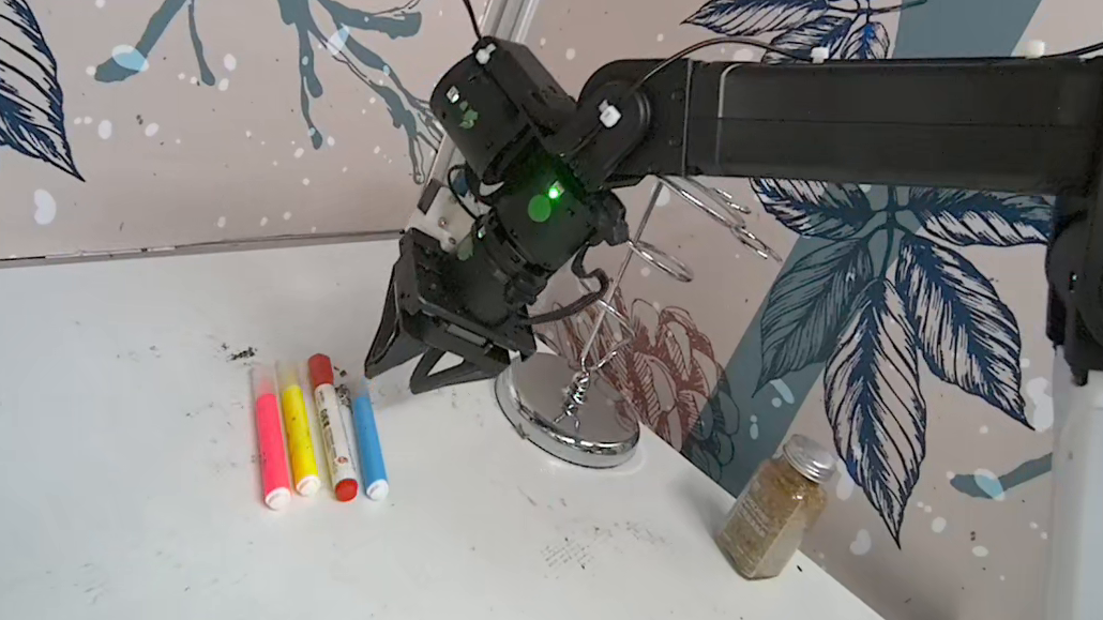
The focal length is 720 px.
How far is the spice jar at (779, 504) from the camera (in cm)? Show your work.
Physical size: about 12.3 cm
Endpoints: (738, 569), (820, 442)
Size in the image = sqrt((820 - 738)^2 + (569 - 442)^2) = 151 px
Depth = focal length * physical size / size in the image = 720 * 12.3 / 151 = 58.6 cm
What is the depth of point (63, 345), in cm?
50.2
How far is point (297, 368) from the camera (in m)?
0.591
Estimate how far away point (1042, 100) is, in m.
0.308
